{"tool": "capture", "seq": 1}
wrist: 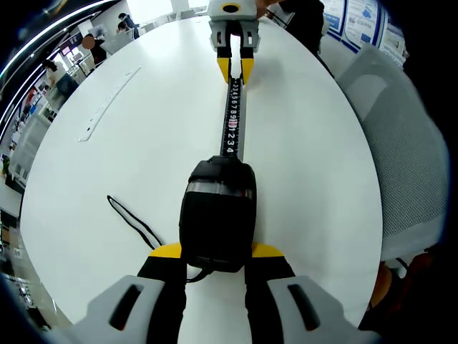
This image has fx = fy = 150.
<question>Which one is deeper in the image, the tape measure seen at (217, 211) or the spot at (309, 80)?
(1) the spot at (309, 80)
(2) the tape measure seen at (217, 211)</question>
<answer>(1)</answer>
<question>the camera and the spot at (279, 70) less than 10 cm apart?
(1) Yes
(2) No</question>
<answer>(2)</answer>
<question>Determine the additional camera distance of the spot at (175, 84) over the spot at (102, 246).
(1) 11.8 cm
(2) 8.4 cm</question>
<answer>(1)</answer>
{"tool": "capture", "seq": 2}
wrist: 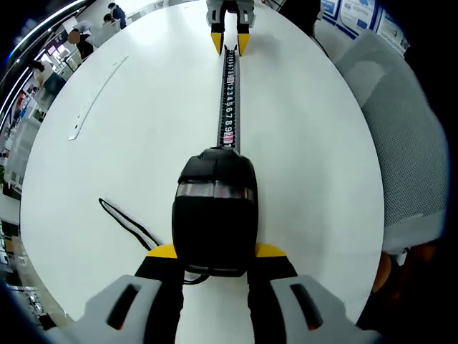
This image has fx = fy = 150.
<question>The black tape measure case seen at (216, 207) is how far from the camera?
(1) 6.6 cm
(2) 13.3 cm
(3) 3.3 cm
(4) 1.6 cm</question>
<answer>(1)</answer>
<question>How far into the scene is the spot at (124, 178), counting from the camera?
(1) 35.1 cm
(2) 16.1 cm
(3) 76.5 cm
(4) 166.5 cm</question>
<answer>(2)</answer>
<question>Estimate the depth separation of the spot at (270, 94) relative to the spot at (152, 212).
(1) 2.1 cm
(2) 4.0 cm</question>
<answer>(2)</answer>
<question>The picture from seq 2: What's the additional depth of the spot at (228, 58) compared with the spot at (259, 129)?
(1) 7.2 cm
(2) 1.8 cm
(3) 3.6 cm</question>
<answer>(3)</answer>
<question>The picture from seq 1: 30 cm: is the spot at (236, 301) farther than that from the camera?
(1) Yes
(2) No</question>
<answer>(2)</answer>
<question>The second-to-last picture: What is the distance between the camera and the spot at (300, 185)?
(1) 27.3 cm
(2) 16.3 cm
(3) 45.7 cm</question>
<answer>(2)</answer>
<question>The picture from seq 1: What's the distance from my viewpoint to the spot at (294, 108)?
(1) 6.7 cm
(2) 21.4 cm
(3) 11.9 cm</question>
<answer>(2)</answer>
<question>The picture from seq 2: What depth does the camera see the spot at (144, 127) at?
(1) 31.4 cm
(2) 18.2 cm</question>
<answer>(2)</answer>
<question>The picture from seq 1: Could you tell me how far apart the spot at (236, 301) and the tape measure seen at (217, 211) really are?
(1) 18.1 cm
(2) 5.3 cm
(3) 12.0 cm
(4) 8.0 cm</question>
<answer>(3)</answer>
